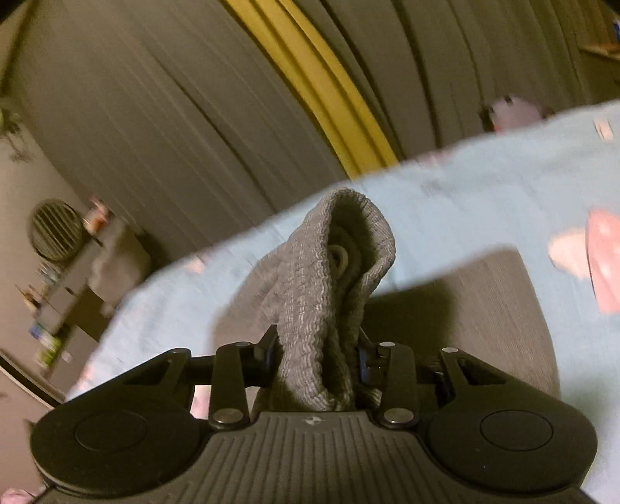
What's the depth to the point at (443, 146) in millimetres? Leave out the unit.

1066

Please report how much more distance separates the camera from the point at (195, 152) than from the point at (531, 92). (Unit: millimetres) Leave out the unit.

464

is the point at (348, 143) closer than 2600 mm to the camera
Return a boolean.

True

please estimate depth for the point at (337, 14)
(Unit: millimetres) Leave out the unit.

767

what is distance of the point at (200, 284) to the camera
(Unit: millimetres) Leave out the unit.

625

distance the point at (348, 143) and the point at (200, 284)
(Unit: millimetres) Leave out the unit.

797

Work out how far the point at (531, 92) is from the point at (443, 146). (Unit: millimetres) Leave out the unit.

493

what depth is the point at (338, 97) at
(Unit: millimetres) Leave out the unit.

947

